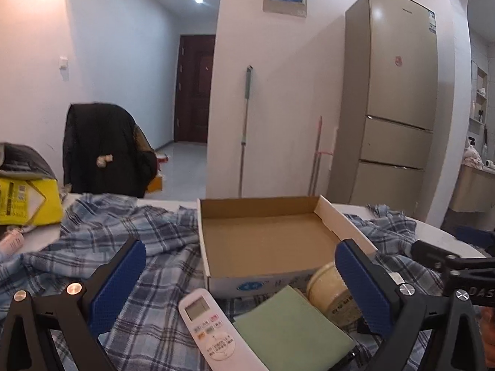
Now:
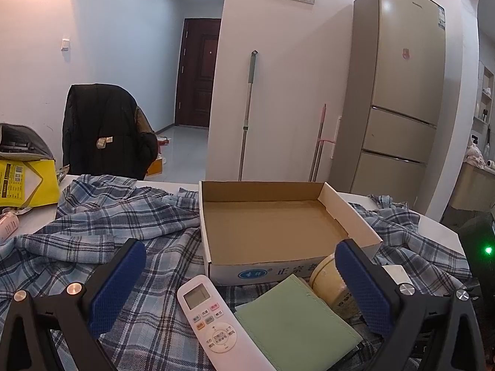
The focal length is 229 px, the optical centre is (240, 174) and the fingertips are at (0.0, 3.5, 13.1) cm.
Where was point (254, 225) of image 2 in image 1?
[252, 239]
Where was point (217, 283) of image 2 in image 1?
[216, 295]
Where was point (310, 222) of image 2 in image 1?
[306, 235]
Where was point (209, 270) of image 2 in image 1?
[208, 284]
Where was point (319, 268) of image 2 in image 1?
[315, 277]
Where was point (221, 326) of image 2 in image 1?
[220, 336]
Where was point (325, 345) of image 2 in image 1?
[320, 351]
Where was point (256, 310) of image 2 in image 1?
[254, 320]
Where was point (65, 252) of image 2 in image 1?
[70, 268]
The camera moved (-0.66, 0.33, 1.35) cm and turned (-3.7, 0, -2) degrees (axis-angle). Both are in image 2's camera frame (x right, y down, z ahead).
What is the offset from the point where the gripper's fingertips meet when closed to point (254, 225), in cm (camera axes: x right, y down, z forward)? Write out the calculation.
Same point in image 1: (252, 239)
Lens distortion: small
Without the rotation = (252, 239) rotated by (3.7, 0, 2) degrees = (250, 224)
Parallax in x = 250 - 254 = -4 px, too small to triangulate
Depth ≈ 34.7 cm
Right of the camera ≈ 2.1 cm
Down from the camera ≈ 7.9 cm
From the fingertips = (right, down, depth) - fingertips = (2.1, 7.9, 34.7) - (0.0, 3.5, 13.1) = (2.1, 4.4, 21.6) cm
Would closing now pinch that exact spot? no
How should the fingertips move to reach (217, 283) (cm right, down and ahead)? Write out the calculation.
Same point in image 1: (216, 295)
Lens distortion: too large to triangulate
Depth ≈ 22.8 cm
Right of the camera ≈ -2.5 cm
Down from the camera ≈ 11.9 cm
From the fingertips = (right, down, depth) - fingertips = (-2.5, 11.9, 22.8) - (0.0, 3.5, 13.1) = (-2.5, 8.4, 9.7) cm
Would closing now pinch that exact spot? no
